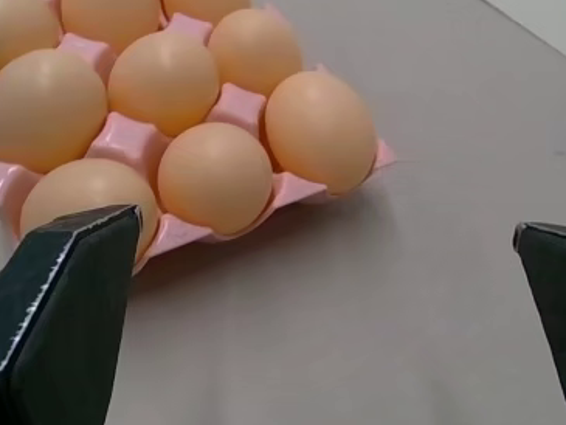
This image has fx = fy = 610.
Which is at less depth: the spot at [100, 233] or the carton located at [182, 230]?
The spot at [100, 233] sits closer.
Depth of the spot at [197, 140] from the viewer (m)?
Its depth is about 0.204 metres.
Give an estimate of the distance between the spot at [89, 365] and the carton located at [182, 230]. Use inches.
Around 4.6 inches.
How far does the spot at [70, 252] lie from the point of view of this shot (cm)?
Maybe 7.2 centimetres.
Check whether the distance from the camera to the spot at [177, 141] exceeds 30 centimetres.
nope
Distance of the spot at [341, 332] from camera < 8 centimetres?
nope
